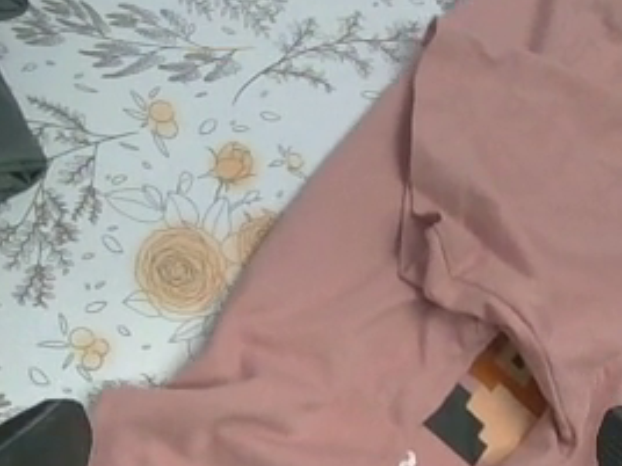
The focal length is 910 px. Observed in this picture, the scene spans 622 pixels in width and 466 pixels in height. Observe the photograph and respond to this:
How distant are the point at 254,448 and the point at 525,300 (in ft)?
0.515

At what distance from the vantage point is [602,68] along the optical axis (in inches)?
20.08

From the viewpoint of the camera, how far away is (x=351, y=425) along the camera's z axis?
1.299 ft

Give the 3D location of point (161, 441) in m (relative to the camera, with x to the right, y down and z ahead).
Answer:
(-0.060, 0.085, 0.366)

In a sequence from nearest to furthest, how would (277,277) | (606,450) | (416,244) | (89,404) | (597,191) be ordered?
(606,450)
(89,404)
(277,277)
(416,244)
(597,191)

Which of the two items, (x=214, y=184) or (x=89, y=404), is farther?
(x=214, y=184)

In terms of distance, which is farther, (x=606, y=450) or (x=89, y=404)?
(x=89, y=404)

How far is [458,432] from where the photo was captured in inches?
16.19

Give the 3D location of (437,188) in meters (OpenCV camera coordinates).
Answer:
(0.062, -0.021, 0.445)

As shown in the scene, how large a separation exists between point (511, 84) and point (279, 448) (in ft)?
0.751

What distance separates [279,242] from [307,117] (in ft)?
0.212

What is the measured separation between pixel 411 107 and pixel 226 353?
0.514ft

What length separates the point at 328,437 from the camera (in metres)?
0.391

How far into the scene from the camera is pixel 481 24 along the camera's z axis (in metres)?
0.487

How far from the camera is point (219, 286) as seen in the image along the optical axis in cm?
39.5

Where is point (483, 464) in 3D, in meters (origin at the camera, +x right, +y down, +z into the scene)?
(0.080, 0.107, 0.411)

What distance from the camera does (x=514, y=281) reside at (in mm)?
446

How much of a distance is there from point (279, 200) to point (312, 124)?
0.043 metres

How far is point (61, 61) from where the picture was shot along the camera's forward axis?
1.304ft

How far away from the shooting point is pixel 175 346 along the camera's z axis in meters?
0.380

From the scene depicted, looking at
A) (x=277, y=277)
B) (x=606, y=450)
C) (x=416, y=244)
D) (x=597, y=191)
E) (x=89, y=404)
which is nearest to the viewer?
(x=606, y=450)

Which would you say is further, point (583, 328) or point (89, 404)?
point (583, 328)

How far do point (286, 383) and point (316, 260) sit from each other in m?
0.058
